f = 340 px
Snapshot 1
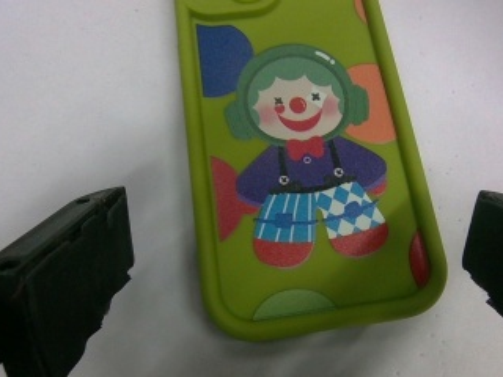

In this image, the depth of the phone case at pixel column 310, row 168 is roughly 4 in.
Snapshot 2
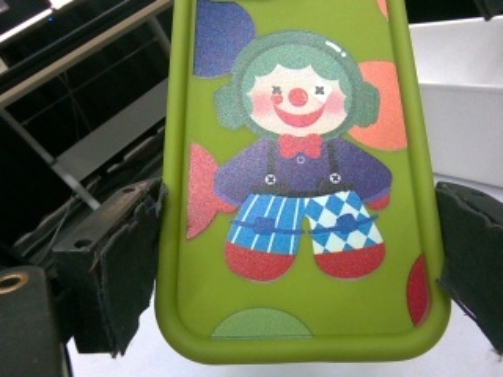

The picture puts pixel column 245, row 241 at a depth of 3 in.
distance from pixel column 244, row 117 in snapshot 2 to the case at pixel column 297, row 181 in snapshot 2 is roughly 1 in
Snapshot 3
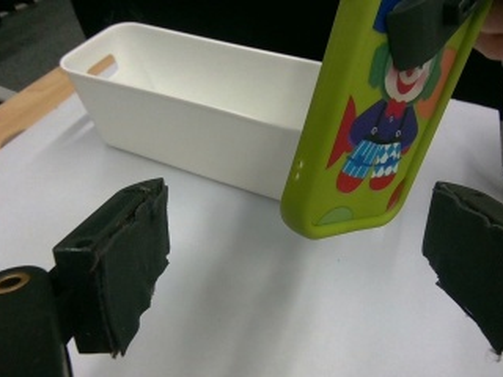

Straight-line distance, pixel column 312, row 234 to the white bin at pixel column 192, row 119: 7 in.
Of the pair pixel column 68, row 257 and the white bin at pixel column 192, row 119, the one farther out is the white bin at pixel column 192, row 119.
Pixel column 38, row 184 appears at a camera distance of 13 in.
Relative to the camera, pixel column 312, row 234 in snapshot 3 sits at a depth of 5 in.
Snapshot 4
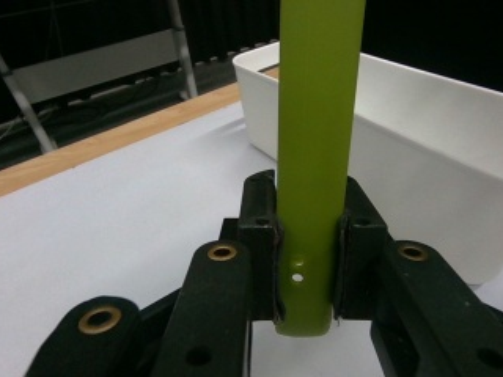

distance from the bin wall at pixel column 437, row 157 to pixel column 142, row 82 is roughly 89 in
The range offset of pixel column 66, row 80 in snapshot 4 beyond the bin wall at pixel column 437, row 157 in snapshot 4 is 53 in.
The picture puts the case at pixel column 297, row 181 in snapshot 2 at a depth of 3 in.
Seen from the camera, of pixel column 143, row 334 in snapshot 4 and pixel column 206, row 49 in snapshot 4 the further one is pixel column 206, row 49 in snapshot 4.
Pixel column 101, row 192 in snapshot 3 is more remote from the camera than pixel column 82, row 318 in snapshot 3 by 10 in.
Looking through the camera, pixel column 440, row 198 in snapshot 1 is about 5 in away.
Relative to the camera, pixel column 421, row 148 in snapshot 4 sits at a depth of 8 in.
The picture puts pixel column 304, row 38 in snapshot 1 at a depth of 5 in.
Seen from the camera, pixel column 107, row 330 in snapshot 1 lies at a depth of 4 in.
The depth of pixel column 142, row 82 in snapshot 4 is 86 in.
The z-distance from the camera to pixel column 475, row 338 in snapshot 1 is 4 in.
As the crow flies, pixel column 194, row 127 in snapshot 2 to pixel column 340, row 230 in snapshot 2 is 2 in.
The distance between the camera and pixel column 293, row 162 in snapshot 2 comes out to 3 in.
